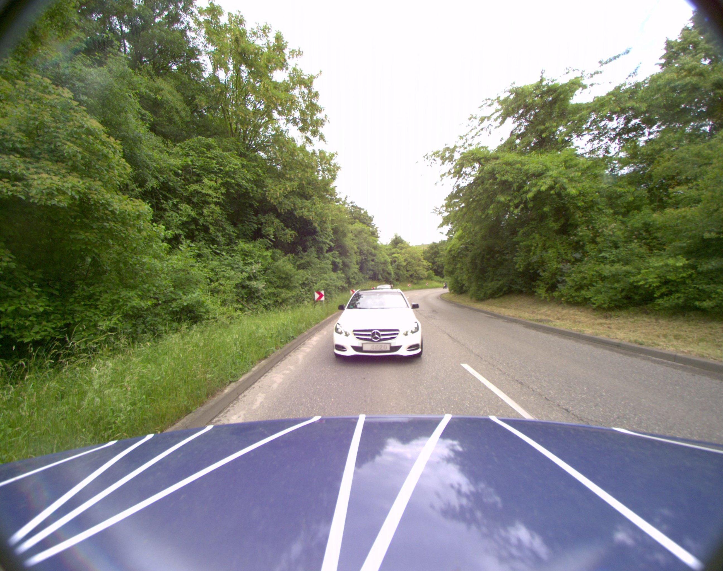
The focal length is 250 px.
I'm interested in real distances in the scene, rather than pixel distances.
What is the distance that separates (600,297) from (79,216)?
12788mm

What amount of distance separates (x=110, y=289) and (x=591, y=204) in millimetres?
13780

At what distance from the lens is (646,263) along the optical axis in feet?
23.6

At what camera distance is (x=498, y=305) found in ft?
49.7

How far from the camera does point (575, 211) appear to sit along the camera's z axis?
9066mm

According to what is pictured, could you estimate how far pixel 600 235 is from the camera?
30.1 ft

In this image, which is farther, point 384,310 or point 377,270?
point 377,270

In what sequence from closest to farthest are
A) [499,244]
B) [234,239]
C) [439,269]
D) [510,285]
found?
1. [234,239]
2. [510,285]
3. [499,244]
4. [439,269]

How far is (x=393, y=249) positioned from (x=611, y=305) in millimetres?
47220

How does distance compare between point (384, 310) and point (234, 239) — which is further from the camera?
point (234, 239)

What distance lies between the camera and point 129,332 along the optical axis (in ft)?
15.2

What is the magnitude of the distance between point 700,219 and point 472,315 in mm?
8227

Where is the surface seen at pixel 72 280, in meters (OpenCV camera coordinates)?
(-4.41, -0.12, 3.86)

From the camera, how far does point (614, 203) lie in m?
9.28

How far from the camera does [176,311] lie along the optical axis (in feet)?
19.6

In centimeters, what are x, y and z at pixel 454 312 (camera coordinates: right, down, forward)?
(523, 136, 1443)

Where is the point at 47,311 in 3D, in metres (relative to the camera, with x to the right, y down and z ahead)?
(-4.46, 0.32, 3.59)

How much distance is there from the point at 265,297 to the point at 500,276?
14051 millimetres

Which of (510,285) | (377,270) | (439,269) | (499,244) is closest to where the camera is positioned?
(510,285)

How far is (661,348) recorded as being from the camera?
5.36 metres

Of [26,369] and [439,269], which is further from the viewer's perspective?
[439,269]

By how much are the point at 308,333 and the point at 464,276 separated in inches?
742

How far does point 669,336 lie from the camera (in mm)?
5986
